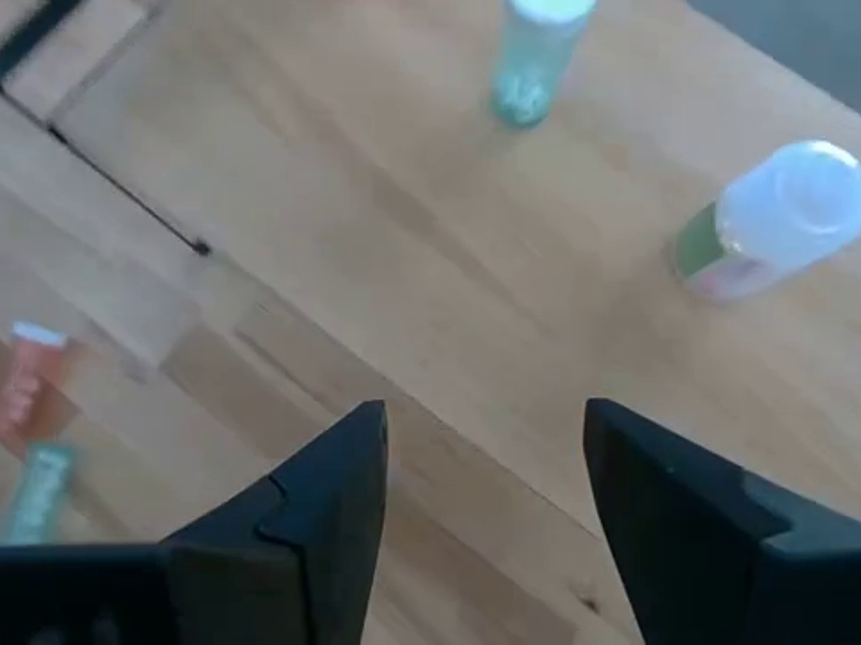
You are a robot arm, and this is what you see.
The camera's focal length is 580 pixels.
How wide is the small white-capped bottle near (790, 214) from the gripper's point of view? about 3.2 cm
I need the length of the small white-capped bottle near (790, 214). about 6.4 cm
